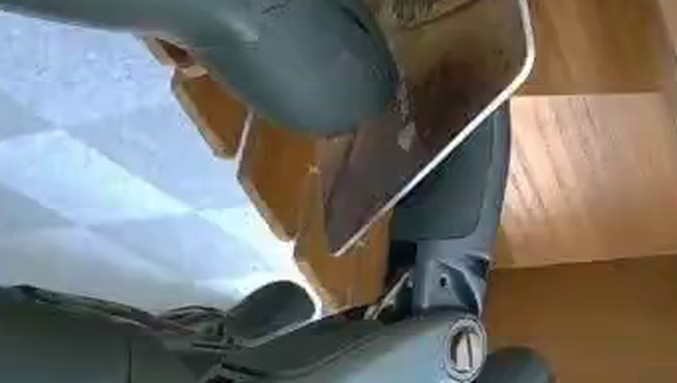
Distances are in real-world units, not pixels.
Point [30, 76] and point [642, 133] are 1.9 m apart.
As far as I can tell, point [598, 366] is 0.2 m from the camera.
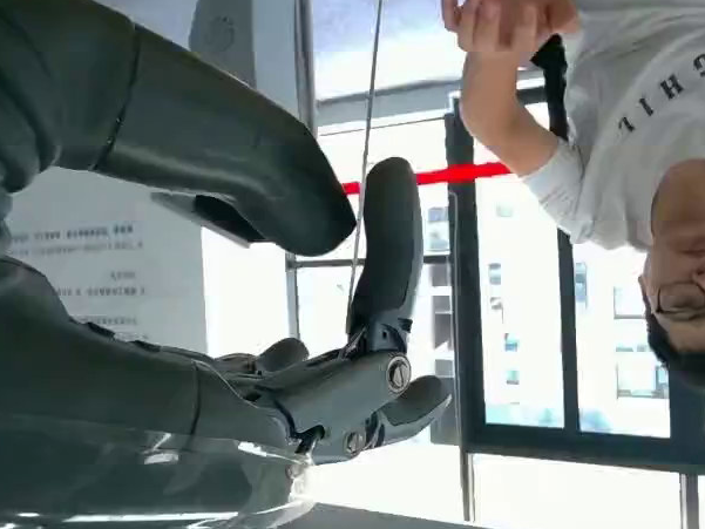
Point [443, 289] and point [509, 258] are 0.5 m apart.
As far as I can tell, point [548, 357] is 3.0 m from the camera.
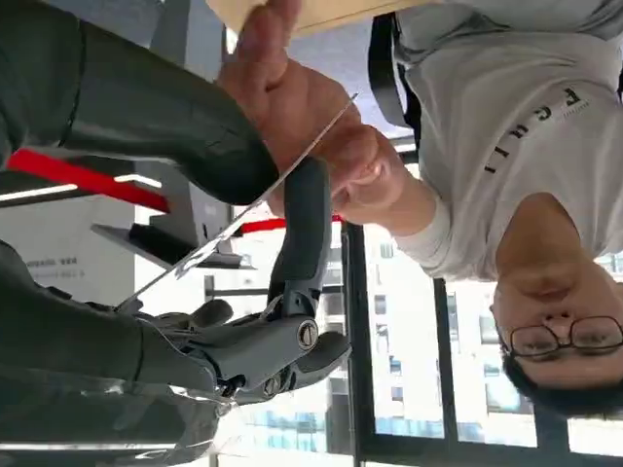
Point [193, 225] and point [67, 251] are 2.3 m apart.
As far as I can tell, point [61, 203] is 3.1 m from the camera.
